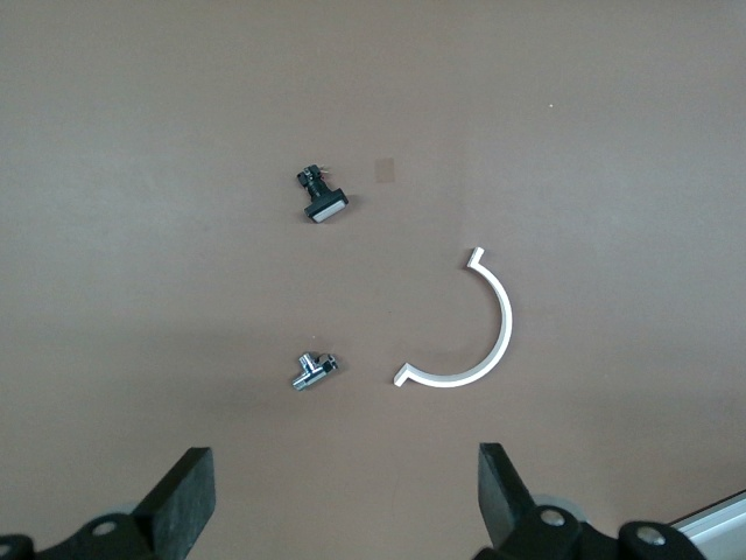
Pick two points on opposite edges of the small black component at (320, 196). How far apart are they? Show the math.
Physical span ≈ 6.6 cm
Edge pixels: (304, 168), (331, 215)
Span in pixels = sqrt((331 - 304)^2 + (215 - 168)^2) = 54 px
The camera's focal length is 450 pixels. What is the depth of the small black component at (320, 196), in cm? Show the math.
Depth = focal length * physical span / span in pixels = 450 * 6.6 / 54 = 55.0 cm
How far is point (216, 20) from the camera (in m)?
0.545
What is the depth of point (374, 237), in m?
0.556
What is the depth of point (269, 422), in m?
0.576
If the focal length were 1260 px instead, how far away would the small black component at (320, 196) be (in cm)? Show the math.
Depth = focal length * physical span / span in pixels = 1260 * 6.6 / 54 = 154.0 cm
